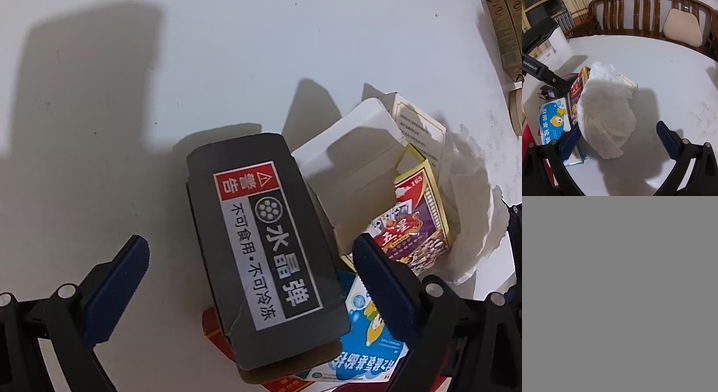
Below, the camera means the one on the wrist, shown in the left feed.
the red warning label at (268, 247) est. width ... 2.7 cm
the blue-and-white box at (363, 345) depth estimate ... 10.6 cm
